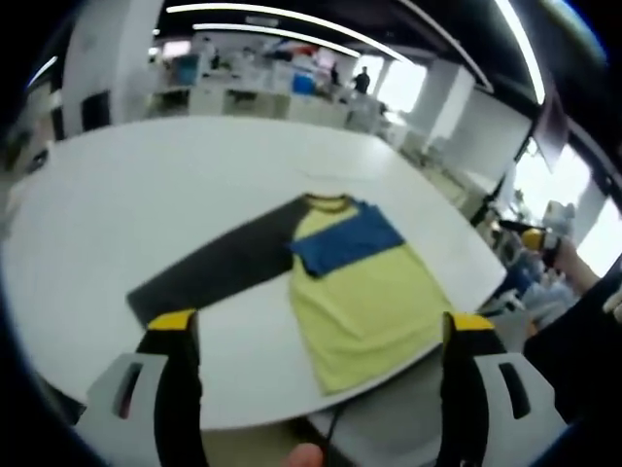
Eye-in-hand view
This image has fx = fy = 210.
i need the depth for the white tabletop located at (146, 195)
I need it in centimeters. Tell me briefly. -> Around 37.3 centimeters.
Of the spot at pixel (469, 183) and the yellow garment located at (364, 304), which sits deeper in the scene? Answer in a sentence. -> The spot at pixel (469, 183) sits farther back.
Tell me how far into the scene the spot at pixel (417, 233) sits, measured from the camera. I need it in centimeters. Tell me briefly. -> Looks like 59.1 centimeters.
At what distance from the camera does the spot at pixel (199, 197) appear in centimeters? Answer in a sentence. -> It's roughly 42.7 centimeters from the lens.
